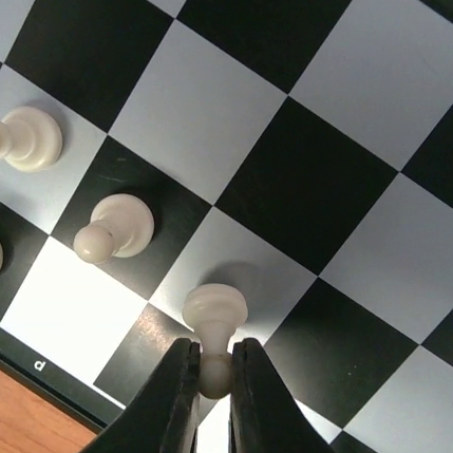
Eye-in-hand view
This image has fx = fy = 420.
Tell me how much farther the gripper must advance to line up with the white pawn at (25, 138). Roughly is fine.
1 inch

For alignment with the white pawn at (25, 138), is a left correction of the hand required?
yes

